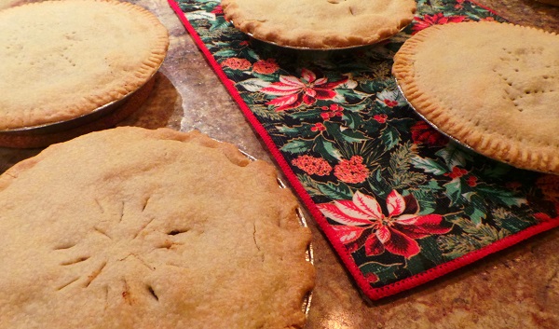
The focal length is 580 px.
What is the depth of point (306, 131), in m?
0.661
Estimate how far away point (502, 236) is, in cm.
55.5
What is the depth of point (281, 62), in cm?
76.8
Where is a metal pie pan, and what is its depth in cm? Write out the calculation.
Position in the image: (457, 140)
Endpoints: (394, 78), (549, 171)
Span in the image = sqrt((549 - 394)**2 + (171 - 78)**2) = 181 px
Real span ~ 18.5 cm
Depth = focal length * real span / span in the image = 580 * 18.5 / 181 = 59.3 cm
